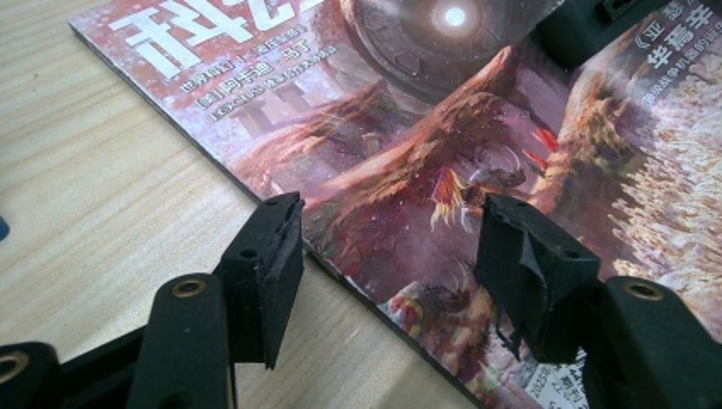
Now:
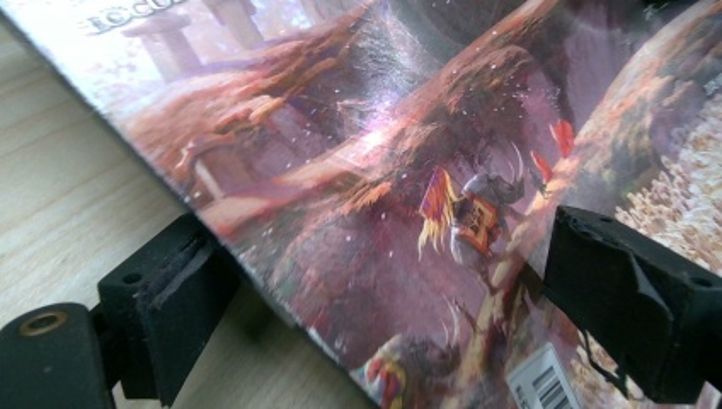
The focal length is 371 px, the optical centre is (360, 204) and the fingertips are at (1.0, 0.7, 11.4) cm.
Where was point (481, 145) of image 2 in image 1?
[519, 70]
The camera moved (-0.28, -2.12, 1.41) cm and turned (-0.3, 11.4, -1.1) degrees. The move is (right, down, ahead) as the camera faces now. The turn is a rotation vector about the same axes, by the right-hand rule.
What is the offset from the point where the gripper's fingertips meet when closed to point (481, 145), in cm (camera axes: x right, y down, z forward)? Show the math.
Same point in image 1: (519, 70)
Lens distortion: small
Corrected for the turn = (519, 70) rotated by (0.3, -11.4, 1.1) degrees = (440, 78)
Disparity in y = 78 - 145 = -67 px
Pixels from centre = 78 - 204 = -126 px
Depth = (focal length * move down - pixels from centre * move ahead) / disparity = (371 * (-2.12) - (-126) * 1.41) / (-67) = (-786.52 - (-177.66)) / (-67) = -608.86 / (-67) = 9.1 cm
Right of the camera = (x - centre x) * depth / focal length = (481 - 360) * 9.1 / 371 = 3.0 cm
Down from the camera = (y - centre y) * depth / focal length = (145 - 204) * 9.1 / 371 = -1.4 cm
Offset = (right, down, depth) - fingertips = (3.0, -1.4, 9.1) - (1.0, 0.7, 11.4) = (2.0, -2.1, -2.3) cm
Between the fingers? no
